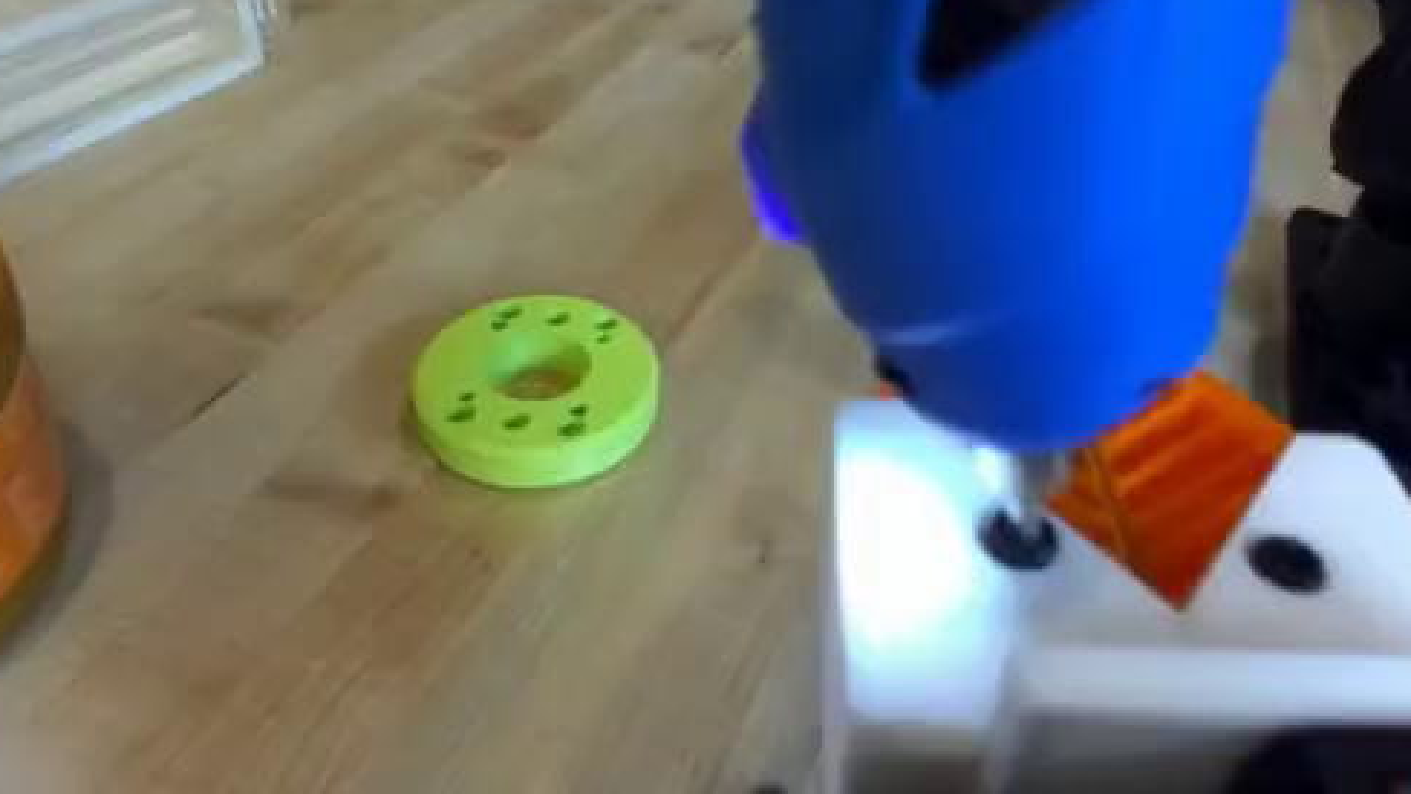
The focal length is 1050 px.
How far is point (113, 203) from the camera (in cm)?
48.7
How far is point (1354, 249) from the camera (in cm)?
44.0
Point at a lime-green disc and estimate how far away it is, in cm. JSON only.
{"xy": [535, 385], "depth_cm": 40.2}
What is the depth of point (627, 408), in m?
0.375
